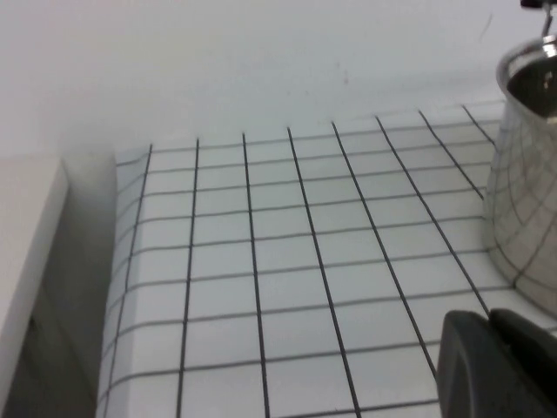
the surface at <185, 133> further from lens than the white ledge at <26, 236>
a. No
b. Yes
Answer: b. Yes
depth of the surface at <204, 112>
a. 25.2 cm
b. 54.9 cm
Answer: b. 54.9 cm
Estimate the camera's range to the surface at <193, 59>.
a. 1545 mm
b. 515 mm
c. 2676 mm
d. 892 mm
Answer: b. 515 mm
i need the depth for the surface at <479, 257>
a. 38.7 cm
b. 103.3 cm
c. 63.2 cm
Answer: a. 38.7 cm
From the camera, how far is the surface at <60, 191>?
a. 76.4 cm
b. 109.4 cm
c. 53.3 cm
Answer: c. 53.3 cm
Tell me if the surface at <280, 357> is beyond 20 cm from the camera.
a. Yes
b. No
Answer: a. Yes
